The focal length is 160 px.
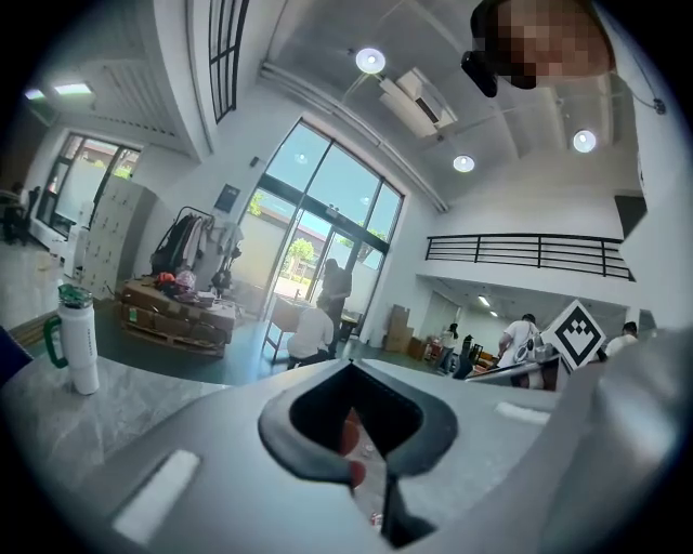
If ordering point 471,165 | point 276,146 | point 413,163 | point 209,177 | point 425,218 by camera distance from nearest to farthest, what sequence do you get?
point 209,177 < point 276,146 < point 471,165 < point 413,163 < point 425,218

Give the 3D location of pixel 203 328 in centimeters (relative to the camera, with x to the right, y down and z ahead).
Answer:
(-147.2, 49.5, 130.4)

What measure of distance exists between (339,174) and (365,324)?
3.719 metres

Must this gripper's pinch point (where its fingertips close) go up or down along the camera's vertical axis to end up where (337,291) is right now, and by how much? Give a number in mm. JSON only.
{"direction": "down", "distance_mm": 122}

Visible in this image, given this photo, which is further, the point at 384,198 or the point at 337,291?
the point at 384,198

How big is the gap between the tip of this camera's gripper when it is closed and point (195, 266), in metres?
2.961

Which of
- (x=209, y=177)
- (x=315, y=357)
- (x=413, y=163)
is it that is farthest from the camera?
(x=413, y=163)

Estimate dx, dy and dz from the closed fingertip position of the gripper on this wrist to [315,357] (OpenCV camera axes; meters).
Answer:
(-0.354, 0.777, 1.519)

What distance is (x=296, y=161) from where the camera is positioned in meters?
2.906

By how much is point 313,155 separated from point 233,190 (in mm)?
1906

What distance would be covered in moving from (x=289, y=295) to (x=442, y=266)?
3926 mm

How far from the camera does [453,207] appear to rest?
436.7cm

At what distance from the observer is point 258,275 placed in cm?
288.3

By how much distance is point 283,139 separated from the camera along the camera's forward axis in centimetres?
248.1

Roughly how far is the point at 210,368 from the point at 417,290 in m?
4.985

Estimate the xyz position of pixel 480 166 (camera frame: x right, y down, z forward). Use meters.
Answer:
(3.739, -3.233, 3.315)

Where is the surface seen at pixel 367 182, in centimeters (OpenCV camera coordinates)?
(50.1, -251.8, 383.3)

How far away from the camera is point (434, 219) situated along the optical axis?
4848mm

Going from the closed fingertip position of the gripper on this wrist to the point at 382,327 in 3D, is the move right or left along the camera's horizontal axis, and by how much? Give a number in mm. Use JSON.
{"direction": "right", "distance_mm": 905}

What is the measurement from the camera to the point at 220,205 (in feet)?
7.042

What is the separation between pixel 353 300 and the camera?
4009 mm

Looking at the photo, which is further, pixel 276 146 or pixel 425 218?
pixel 425 218

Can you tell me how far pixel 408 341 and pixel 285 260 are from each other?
407.8cm

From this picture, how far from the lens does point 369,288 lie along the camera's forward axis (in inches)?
165.92

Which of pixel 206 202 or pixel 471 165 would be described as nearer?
pixel 206 202

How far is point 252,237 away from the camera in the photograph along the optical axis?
2751 millimetres

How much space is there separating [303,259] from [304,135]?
281.5cm
